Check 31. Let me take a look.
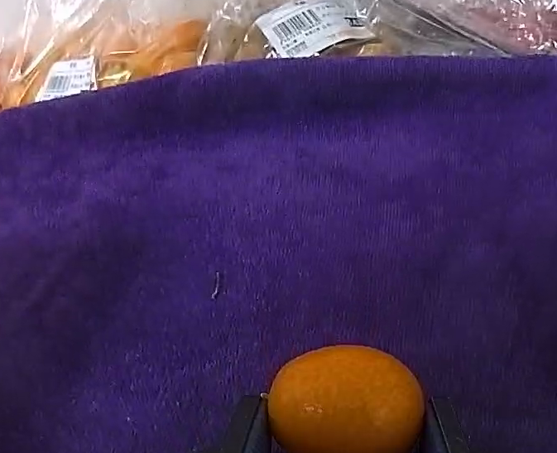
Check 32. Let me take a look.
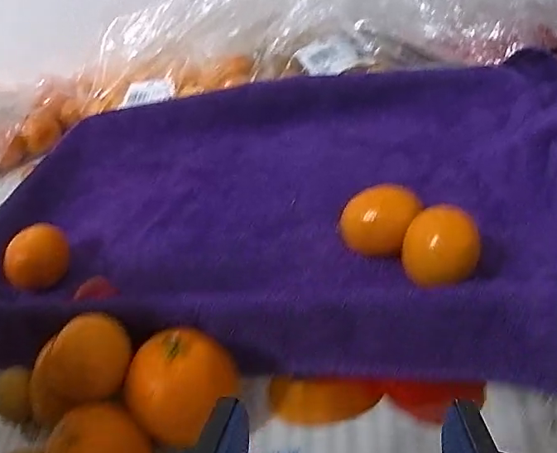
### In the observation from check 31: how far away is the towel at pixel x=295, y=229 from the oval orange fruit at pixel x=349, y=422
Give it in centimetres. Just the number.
9

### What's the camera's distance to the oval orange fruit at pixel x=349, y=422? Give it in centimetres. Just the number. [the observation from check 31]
10

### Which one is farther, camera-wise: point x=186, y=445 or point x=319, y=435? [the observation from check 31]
point x=186, y=445

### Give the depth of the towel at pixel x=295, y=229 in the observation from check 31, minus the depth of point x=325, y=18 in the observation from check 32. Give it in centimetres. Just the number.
-19

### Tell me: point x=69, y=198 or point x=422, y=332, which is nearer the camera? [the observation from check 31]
point x=422, y=332

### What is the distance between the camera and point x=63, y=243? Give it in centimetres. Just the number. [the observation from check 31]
21

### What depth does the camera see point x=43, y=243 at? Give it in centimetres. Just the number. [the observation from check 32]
27

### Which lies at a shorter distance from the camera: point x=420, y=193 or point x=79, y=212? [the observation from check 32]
point x=420, y=193

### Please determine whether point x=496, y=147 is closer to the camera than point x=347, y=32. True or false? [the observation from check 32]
true

